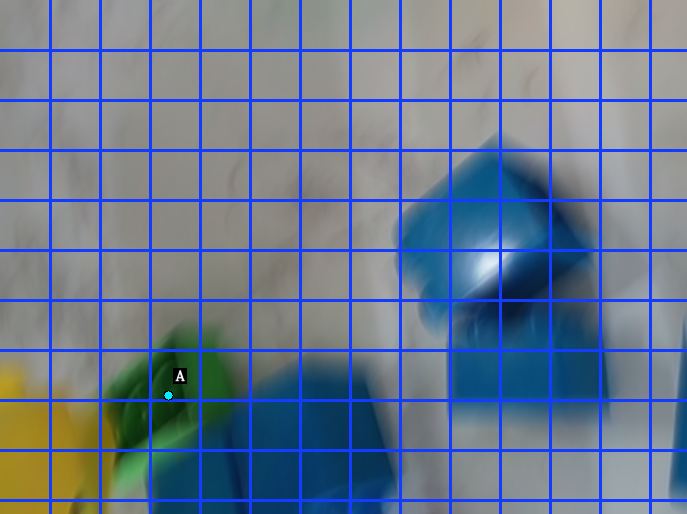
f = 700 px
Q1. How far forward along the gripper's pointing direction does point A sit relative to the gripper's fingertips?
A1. 126 millimetres.

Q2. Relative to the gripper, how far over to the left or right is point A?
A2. Left by 94 millimetres.

